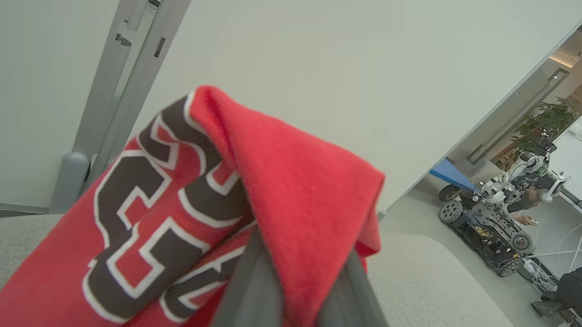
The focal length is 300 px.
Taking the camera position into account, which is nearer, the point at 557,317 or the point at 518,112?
the point at 557,317

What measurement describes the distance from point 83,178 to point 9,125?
15.3 centimetres

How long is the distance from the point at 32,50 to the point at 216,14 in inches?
10.71

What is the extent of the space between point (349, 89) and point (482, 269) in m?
2.094

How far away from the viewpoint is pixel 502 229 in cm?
211.0

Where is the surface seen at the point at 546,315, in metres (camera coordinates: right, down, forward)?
(1.884, 1.125, 2.113)

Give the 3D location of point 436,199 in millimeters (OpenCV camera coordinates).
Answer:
(1353, 331, 2722)

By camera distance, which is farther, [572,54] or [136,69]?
[572,54]

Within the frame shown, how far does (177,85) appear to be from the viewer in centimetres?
52.6

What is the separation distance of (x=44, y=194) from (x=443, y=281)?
0.884m

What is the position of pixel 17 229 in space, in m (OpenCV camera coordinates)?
(-0.267, 0.065, 0.277)

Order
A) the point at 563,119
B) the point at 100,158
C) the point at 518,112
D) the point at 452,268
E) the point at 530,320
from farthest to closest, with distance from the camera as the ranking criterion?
1. the point at 518,112
2. the point at 563,119
3. the point at 530,320
4. the point at 452,268
5. the point at 100,158

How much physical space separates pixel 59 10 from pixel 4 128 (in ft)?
0.757

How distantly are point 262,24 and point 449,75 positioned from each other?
54.3 centimetres

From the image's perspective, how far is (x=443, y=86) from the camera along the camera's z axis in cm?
78.5

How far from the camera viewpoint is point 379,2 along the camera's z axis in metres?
0.543

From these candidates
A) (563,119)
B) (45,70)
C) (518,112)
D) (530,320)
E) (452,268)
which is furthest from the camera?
(518,112)

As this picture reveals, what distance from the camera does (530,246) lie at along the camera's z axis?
6.541ft

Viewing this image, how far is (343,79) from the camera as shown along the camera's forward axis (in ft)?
2.113

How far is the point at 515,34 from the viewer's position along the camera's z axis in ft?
2.429

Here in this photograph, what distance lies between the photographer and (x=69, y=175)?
56.3cm

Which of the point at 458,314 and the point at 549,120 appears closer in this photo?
the point at 458,314

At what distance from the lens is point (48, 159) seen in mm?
530
